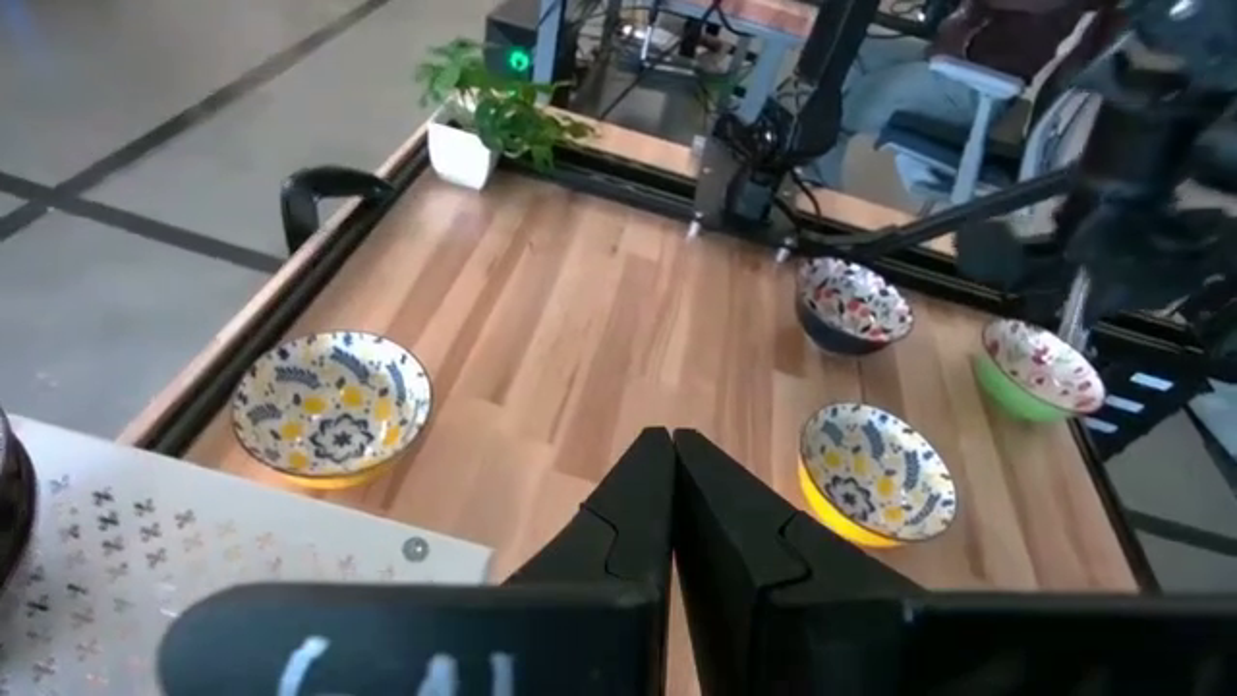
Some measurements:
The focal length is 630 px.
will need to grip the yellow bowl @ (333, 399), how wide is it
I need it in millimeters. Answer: 110 mm
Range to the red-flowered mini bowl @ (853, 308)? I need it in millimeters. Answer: 653 mm
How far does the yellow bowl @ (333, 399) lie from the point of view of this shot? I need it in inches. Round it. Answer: 18 in
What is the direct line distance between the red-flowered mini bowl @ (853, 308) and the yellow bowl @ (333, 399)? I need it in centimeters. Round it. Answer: 50 cm
